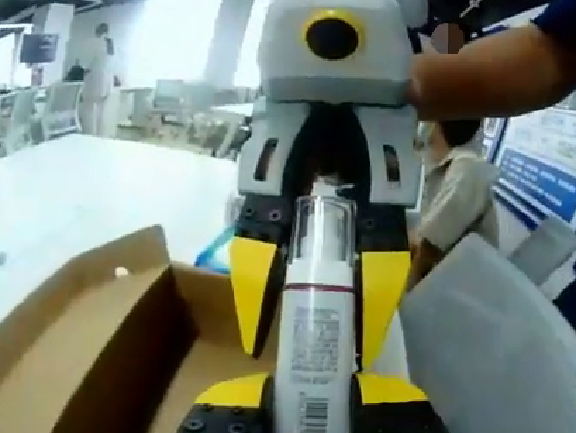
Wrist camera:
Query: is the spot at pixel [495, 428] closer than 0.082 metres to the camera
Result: No
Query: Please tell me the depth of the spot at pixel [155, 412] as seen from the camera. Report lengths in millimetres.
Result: 197 millimetres
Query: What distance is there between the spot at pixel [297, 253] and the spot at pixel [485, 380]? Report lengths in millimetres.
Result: 284 millimetres
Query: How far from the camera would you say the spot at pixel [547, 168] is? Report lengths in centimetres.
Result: 133.1 centimetres
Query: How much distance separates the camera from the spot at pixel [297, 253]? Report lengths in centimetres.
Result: 11.7 centimetres
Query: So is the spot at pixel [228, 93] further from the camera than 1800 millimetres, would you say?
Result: Yes
